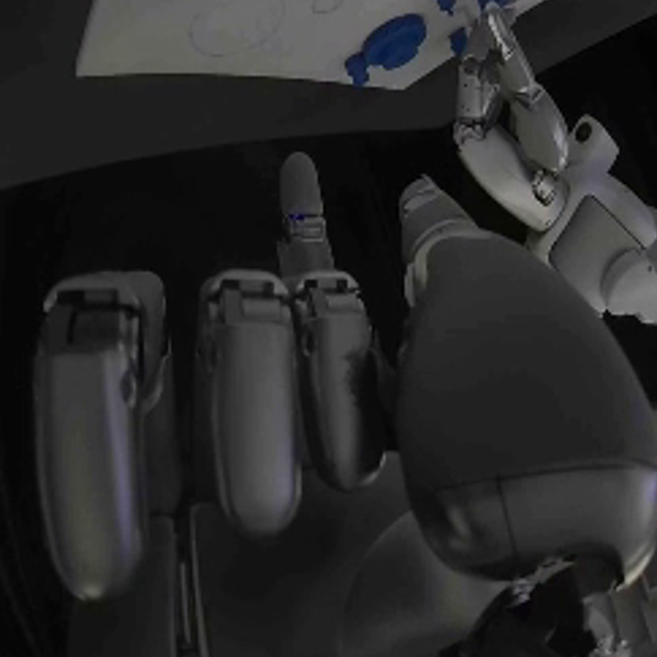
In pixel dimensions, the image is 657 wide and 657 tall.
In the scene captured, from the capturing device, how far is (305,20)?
0.698 feet

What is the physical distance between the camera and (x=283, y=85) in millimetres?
306

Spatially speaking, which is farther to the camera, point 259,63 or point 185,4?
point 259,63

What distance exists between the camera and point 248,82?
10.89 inches

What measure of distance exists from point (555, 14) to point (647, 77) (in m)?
1.233

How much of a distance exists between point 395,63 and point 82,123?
0.268 meters

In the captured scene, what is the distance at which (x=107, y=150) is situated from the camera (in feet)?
0.892

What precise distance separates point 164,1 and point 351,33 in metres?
0.159

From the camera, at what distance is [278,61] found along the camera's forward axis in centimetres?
25.4

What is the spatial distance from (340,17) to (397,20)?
5.9 cm

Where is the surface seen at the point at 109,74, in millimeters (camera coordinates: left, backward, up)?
(140, -181, 117)

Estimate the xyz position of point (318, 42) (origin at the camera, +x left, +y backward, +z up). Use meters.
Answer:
(0.012, -0.249, 0.179)

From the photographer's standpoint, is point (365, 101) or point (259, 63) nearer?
point (259, 63)

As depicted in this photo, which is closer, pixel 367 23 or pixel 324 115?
pixel 367 23

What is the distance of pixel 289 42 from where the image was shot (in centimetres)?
23.4

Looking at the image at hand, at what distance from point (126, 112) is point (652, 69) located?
5.646 ft

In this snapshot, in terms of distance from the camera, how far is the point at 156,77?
0.700ft

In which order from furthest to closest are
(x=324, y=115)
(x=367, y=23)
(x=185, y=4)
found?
(x=324, y=115) > (x=367, y=23) > (x=185, y=4)

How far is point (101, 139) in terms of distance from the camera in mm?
251

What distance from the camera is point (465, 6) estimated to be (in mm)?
259

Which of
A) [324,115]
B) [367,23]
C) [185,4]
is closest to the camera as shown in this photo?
[185,4]

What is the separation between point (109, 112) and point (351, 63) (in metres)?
0.209

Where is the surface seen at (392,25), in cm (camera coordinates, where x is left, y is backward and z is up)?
(-4.9, -25.1, 19.8)
